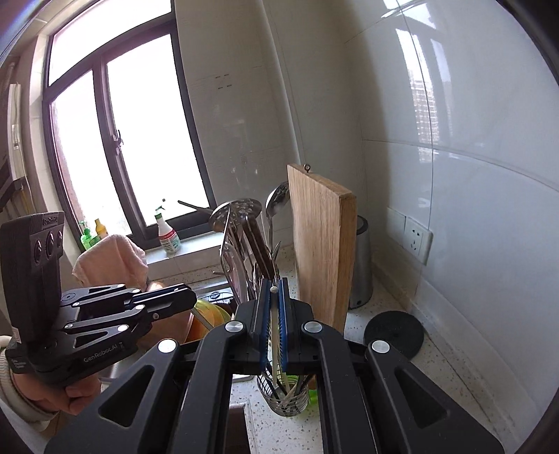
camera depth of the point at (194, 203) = 89 centimeters
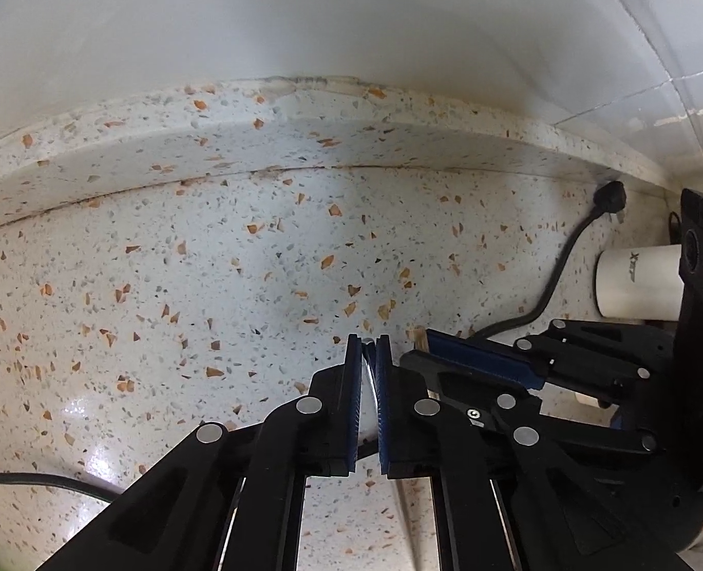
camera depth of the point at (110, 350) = 10 centimeters
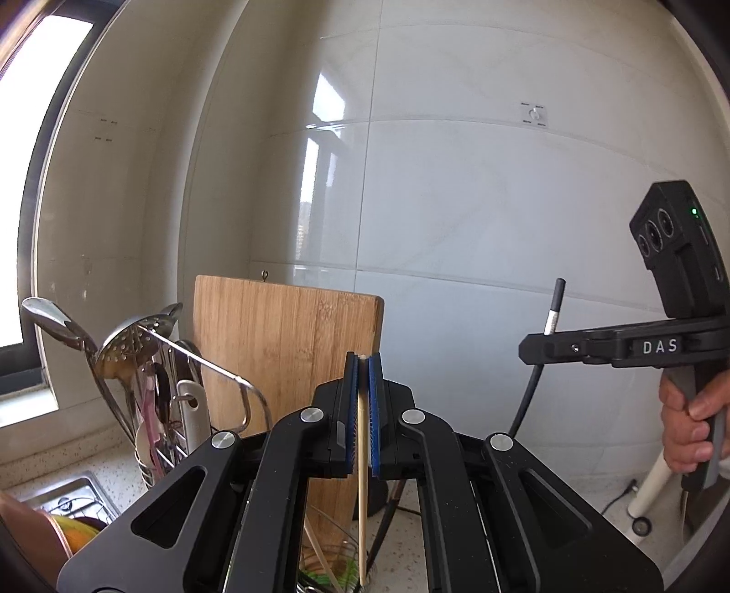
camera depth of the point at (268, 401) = 26 centimeters
